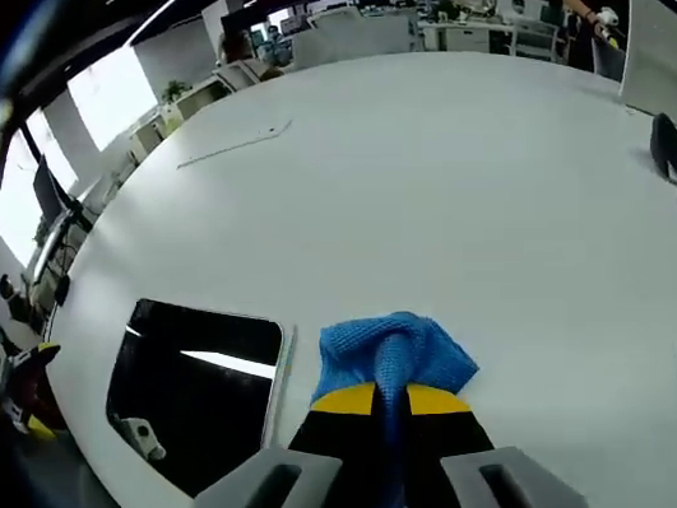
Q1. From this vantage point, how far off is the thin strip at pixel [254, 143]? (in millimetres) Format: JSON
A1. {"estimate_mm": 430}

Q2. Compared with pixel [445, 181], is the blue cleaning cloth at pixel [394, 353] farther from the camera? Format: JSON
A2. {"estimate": false}

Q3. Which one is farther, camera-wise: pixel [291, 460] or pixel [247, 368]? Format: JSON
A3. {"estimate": "pixel [247, 368]"}

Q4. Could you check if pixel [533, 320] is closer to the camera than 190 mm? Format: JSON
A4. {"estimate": true}

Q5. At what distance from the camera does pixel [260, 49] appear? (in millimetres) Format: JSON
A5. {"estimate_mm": 3065}

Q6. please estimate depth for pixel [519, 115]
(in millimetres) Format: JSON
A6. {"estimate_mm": 296}

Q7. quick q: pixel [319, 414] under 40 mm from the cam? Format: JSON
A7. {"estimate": false}

